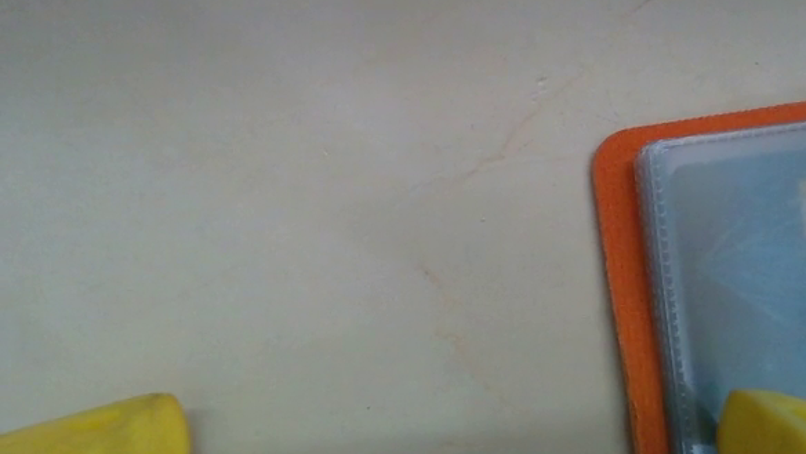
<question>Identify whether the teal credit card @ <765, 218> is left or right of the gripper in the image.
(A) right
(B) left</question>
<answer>(A) right</answer>
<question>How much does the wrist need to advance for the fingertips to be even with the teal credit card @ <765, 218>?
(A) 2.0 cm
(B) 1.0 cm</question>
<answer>(A) 2.0 cm</answer>
